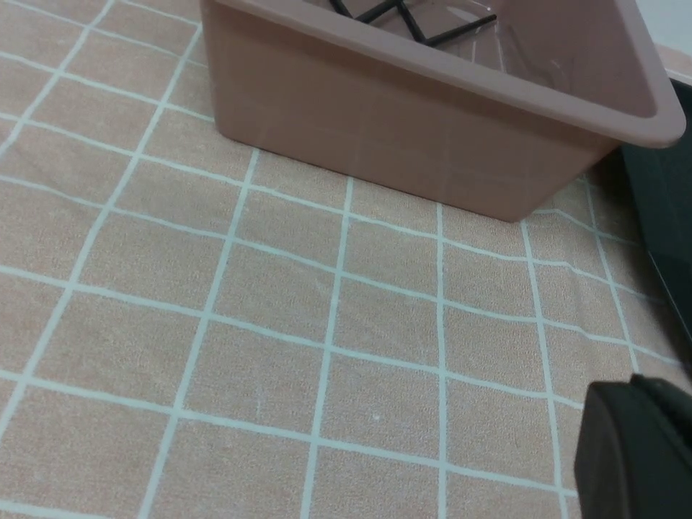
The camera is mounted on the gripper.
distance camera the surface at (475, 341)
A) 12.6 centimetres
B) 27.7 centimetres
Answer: B
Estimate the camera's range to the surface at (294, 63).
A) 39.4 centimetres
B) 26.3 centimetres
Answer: B
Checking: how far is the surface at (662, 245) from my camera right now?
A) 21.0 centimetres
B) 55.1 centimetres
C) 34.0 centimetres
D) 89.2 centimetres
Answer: C
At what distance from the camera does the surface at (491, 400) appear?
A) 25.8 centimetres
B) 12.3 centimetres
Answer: A
